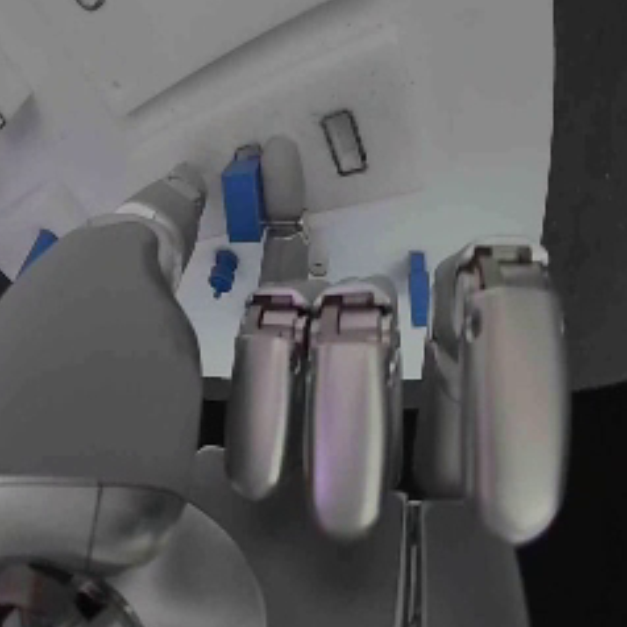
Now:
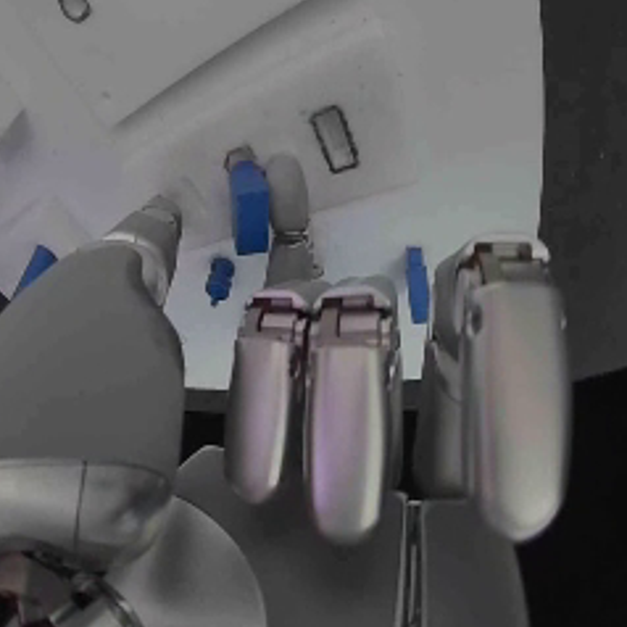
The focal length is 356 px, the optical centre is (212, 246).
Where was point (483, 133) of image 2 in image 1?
[491, 145]
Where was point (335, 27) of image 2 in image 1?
[350, 32]
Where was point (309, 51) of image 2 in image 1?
[323, 53]
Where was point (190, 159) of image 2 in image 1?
[199, 152]
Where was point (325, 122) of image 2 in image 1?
[335, 125]
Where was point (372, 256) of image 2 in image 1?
[375, 257]
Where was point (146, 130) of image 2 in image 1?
[155, 121]
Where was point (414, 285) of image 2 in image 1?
[416, 289]
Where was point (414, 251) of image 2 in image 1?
[417, 256]
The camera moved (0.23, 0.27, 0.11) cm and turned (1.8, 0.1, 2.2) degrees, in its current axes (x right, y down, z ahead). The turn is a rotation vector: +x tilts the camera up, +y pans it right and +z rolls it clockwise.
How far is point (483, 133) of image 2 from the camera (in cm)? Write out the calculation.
In image 1: (491, 145)
Lens distortion: too large to triangulate
Depth ≈ 10.5 cm
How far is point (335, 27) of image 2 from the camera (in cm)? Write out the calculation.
In image 1: (350, 32)
Lens distortion: too large to triangulate
Depth ≈ 10.1 cm
